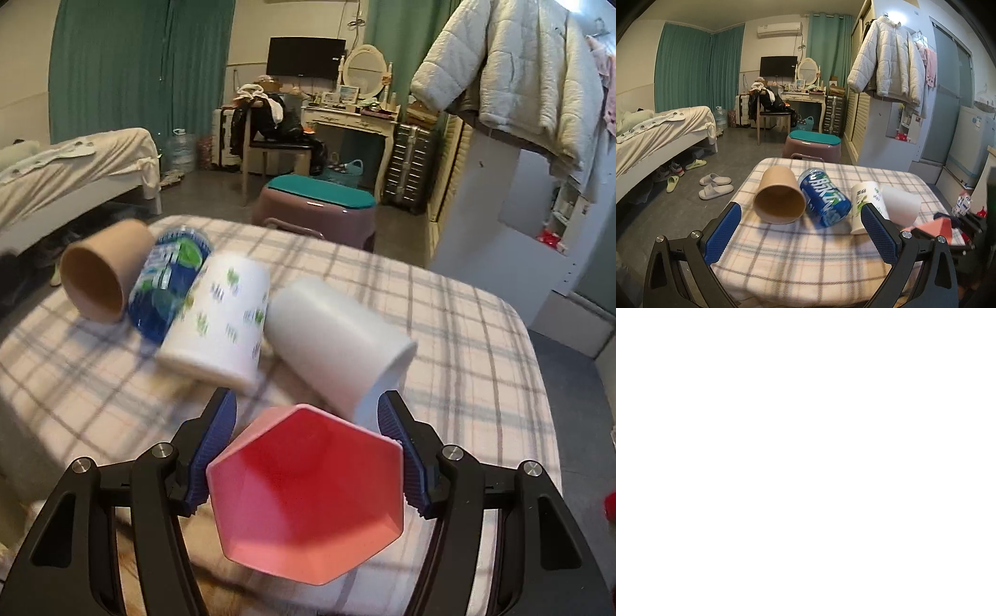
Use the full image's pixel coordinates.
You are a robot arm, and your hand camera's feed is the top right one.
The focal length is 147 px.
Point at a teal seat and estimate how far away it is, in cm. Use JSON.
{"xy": [813, 144], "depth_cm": 77.5}
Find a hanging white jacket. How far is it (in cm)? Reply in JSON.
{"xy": [886, 61], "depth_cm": 70.6}
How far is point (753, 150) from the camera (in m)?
1.756
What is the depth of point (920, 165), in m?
1.210
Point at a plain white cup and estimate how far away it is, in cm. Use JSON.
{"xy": [900, 205], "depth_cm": 21.9}
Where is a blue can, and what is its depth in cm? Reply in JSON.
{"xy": [824, 197], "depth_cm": 23.2}
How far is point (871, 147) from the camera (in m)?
1.216
